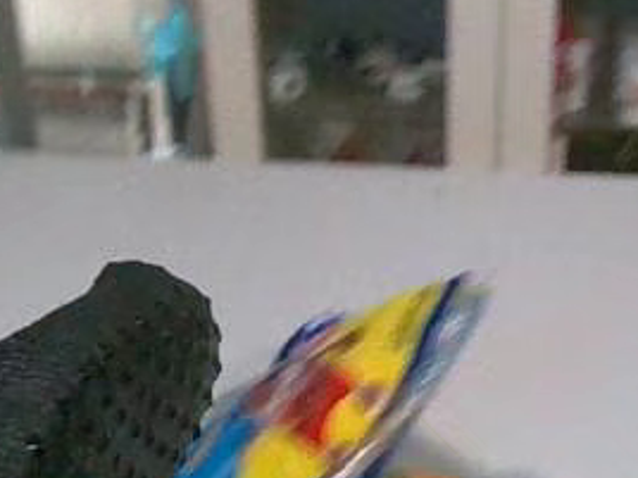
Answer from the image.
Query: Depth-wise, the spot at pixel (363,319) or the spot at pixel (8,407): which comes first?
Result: The spot at pixel (8,407)
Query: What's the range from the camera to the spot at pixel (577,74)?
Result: About 107.7 centimeters
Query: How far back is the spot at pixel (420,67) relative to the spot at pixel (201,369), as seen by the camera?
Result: About 100.5 centimeters
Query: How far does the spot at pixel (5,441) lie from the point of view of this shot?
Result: About 7.0 centimeters
